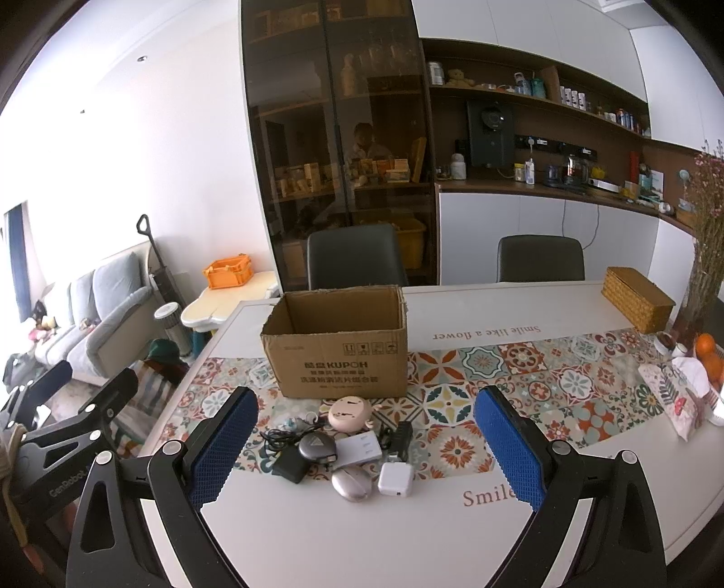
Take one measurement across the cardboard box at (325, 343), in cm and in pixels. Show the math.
True span ≈ 22.9 cm
Endpoints: (263, 347), (406, 340)
Span in the image = √((406 - 263)² + (347 - 340)²) = 143 px
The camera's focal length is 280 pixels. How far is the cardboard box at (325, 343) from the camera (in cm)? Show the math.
Depth = focal length × true span / span in the image = 280 × 22.9 / 143 = 44.8 cm
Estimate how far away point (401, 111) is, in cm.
103.9
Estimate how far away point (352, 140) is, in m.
1.13
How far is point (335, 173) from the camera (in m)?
1.22
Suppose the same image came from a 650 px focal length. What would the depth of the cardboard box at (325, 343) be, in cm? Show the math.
Depth = focal length × true span / span in the image = 650 × 22.9 / 143 = 104.1 cm
